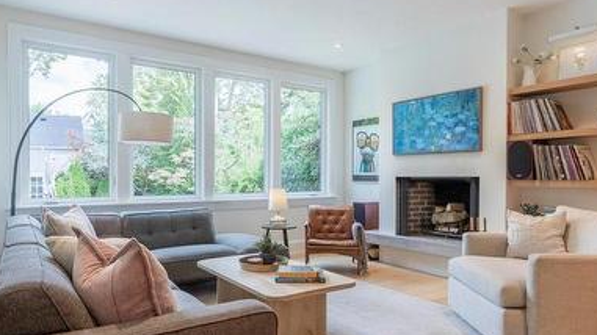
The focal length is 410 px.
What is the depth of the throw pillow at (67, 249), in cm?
186.4
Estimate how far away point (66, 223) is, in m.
2.690
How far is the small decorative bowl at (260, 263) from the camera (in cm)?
287.3
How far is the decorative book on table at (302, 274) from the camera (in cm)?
259.6
